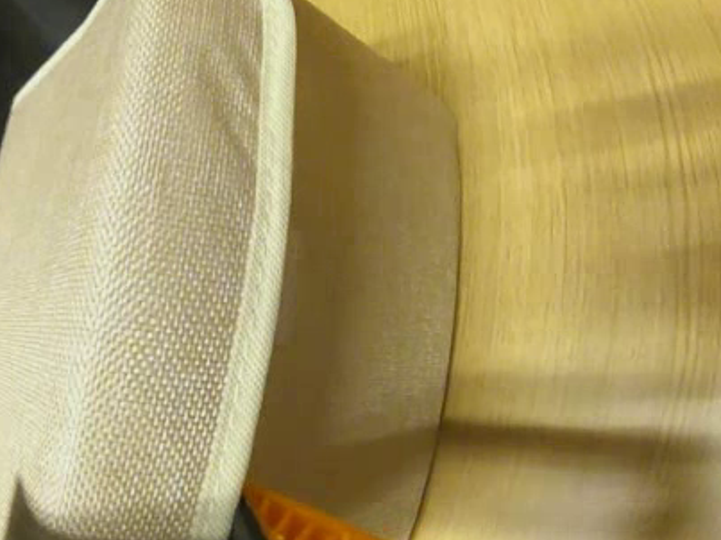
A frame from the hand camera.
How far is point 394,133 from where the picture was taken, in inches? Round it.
I'd estimate 9 inches.
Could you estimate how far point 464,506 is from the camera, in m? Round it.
0.26 metres from the camera.
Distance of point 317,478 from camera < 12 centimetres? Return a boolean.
false
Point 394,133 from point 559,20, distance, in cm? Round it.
Looks like 13 centimetres.
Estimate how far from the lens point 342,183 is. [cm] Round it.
It's roughly 20 centimetres from the lens.
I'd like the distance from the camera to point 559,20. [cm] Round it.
Point 559,20 sits about 27 centimetres away.
